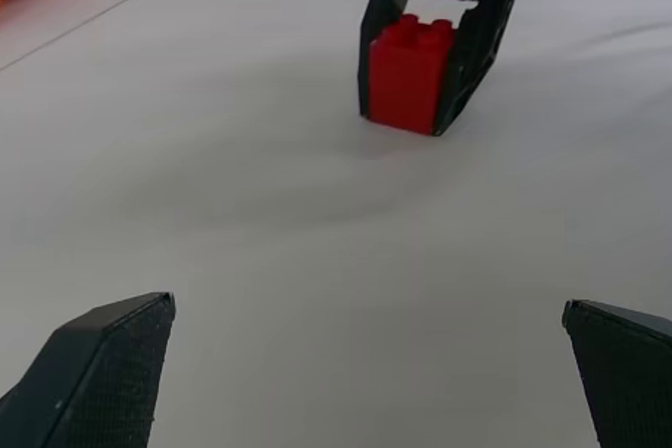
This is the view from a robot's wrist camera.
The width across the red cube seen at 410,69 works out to 1.3 in.
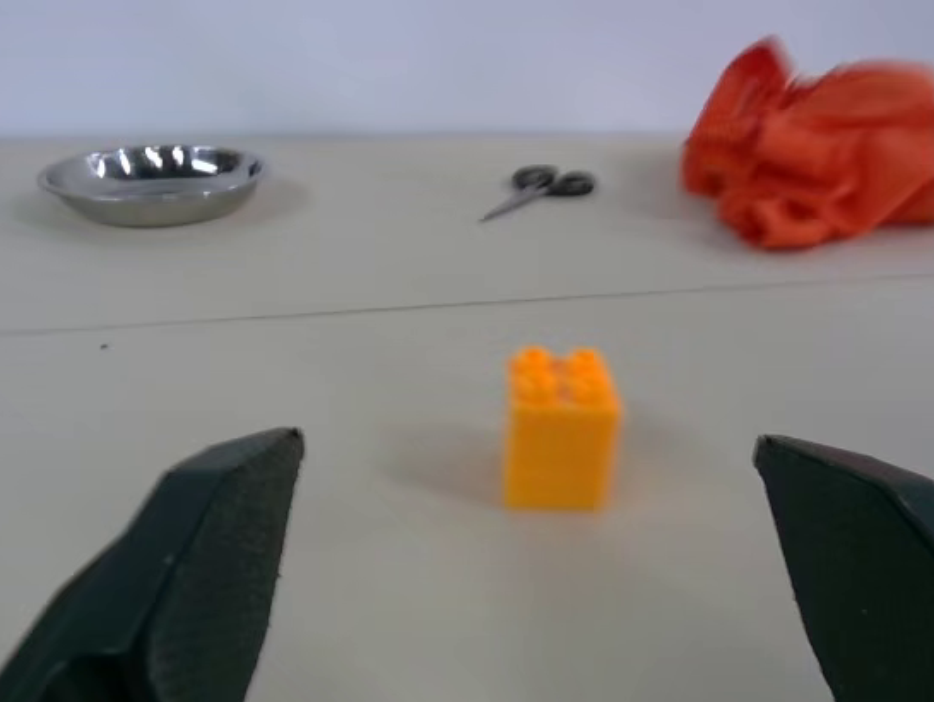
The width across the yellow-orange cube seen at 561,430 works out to 1.3 in.
